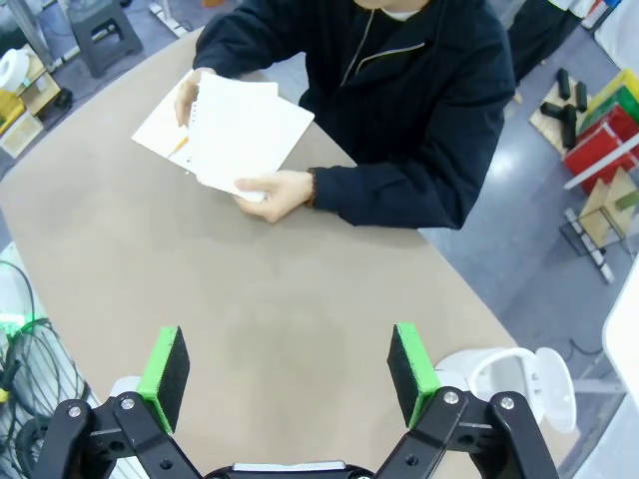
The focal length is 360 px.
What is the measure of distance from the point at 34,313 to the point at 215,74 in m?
0.630

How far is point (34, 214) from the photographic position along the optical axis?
547 mm

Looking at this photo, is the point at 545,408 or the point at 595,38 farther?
the point at 595,38

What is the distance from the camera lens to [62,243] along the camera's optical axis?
541 mm

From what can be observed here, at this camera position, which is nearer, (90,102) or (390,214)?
(390,214)

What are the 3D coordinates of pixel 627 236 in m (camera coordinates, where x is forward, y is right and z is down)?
(1.296, 1.489, -0.062)

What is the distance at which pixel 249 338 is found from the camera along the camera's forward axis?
21.05 inches

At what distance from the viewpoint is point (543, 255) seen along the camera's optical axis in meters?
1.610

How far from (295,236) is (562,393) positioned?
0.449 m

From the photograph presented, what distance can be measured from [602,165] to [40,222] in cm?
218.9

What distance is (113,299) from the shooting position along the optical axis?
1.734 ft

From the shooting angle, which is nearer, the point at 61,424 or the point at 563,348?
the point at 61,424

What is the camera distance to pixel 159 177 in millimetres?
586

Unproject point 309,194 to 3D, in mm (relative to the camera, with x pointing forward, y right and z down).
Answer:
(546, -15, -83)

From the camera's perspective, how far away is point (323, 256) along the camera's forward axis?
575mm

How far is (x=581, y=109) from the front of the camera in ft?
6.125

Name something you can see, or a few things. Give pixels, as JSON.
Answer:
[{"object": "white spiral-bound notebook", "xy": [235, 131]}, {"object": "small white bin", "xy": [509, 384]}]

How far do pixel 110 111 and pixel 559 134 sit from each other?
2293 mm
